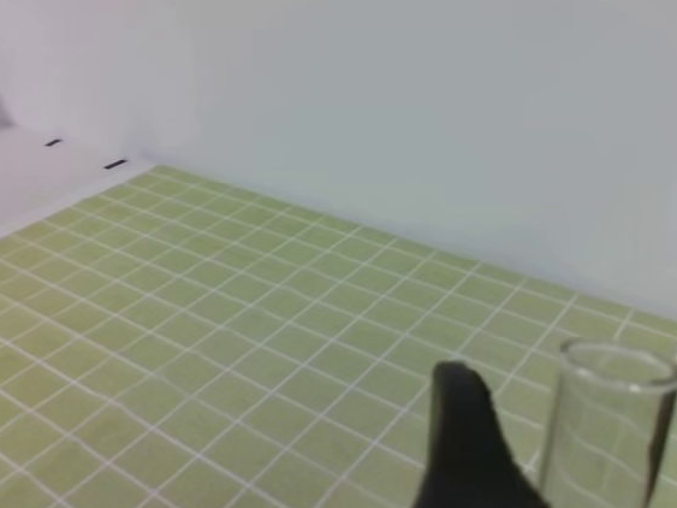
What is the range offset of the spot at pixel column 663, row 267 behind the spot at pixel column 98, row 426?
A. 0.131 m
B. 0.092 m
B

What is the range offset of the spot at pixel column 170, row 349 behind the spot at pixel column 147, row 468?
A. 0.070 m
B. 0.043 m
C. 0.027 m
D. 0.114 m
D

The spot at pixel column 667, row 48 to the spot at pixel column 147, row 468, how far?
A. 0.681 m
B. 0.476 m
B

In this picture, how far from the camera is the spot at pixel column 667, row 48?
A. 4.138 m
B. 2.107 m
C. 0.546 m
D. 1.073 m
C

